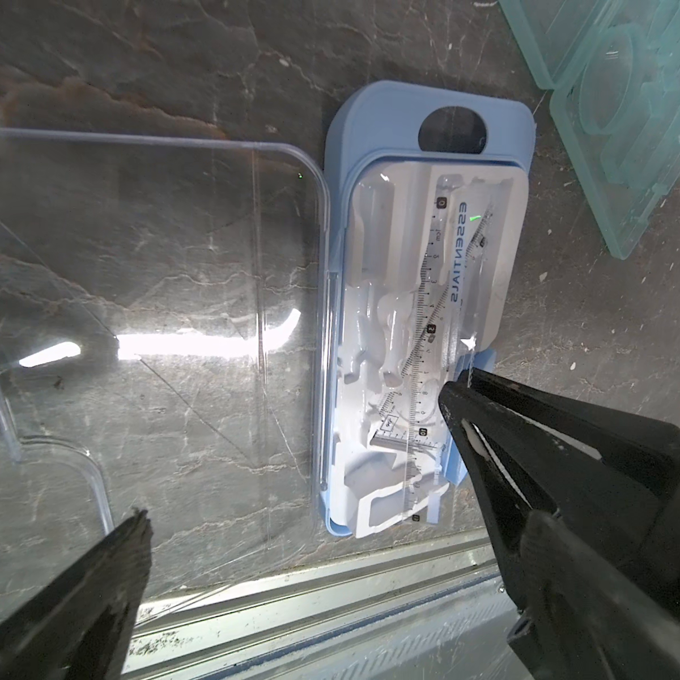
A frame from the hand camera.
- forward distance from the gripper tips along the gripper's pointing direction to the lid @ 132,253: 5.1cm.
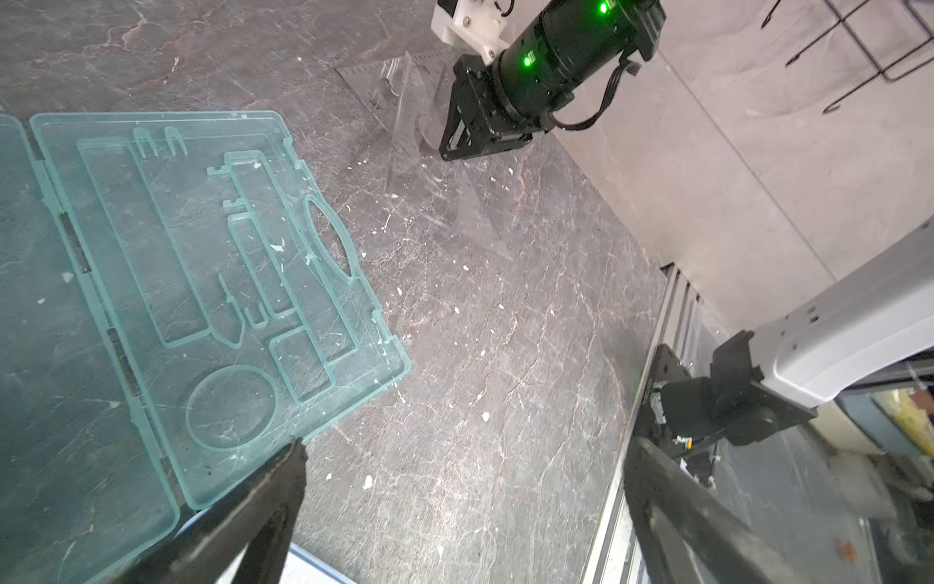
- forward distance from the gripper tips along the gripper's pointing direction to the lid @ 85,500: 3.7cm.
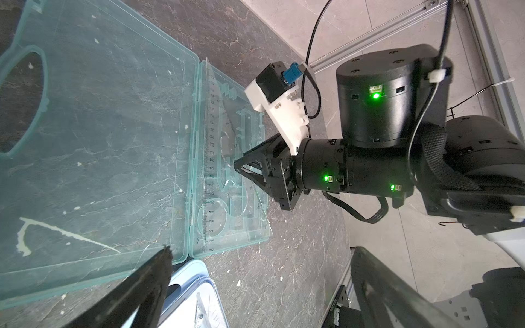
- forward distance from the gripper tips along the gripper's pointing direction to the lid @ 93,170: 7.7cm.
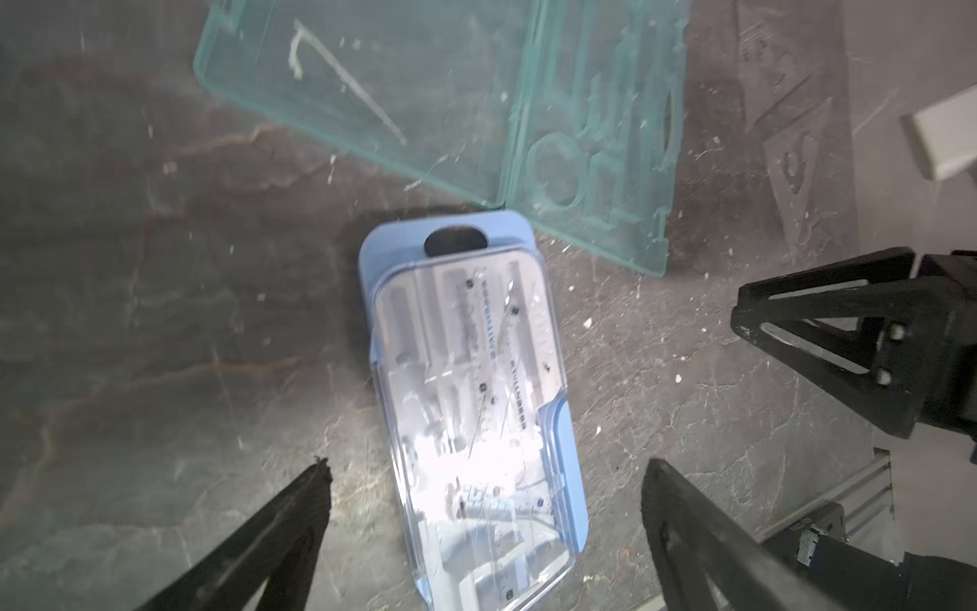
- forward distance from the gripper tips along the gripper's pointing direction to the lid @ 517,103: 18.9cm.
